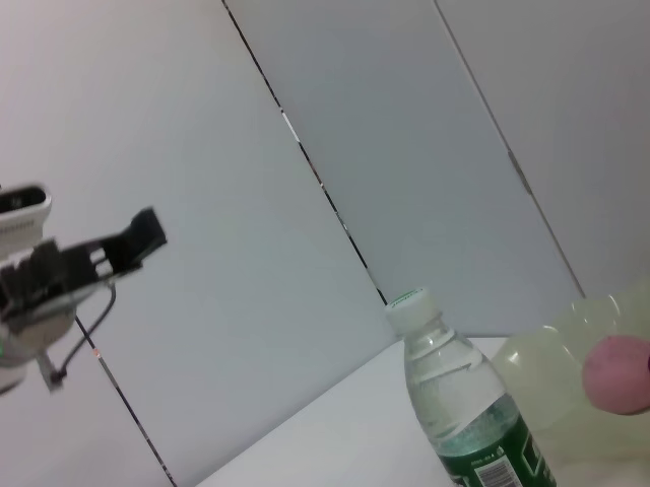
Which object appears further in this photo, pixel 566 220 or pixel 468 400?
pixel 566 220

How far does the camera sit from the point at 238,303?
898mm

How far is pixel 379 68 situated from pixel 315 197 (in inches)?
11.65

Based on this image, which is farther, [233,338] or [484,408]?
[233,338]

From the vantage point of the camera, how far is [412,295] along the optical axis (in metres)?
0.378

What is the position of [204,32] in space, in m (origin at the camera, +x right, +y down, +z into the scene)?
(-0.189, -0.316, 0.924)

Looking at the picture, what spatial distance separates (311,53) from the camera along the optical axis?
809 mm

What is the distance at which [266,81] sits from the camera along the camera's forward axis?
0.950m

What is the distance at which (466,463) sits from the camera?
0.374 metres

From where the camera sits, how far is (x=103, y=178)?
84.7 centimetres

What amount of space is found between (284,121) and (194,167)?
16.2 centimetres

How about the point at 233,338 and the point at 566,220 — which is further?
the point at 233,338

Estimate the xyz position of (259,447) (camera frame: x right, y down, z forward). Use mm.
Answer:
(-98, 275, 837)

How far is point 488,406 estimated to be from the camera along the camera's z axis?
0.372 meters

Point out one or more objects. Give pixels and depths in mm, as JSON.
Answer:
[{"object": "pink peach", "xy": [618, 373], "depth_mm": 466}, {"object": "pale green fruit plate", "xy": [538, 375], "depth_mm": 553}, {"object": "bottle", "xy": [463, 416], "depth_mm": 371}]

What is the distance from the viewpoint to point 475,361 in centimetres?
37.9

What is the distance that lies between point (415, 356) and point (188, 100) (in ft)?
2.118

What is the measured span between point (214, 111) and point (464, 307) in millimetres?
461
